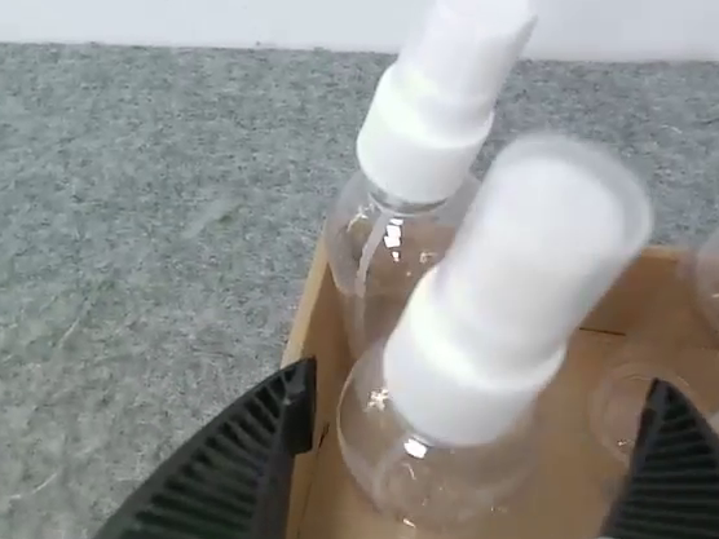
From where the picture was taken, the point at (514, 122) is about 0.402 meters away.
Comparing the point at (242, 380) with the point at (289, 3), the object at greater depth is the point at (289, 3).
From the viewpoint of this photo, the point at (38, 104) is 0.440 meters away.
For the point at (282, 189) versus the point at (559, 406), the deeper object is the point at (282, 189).
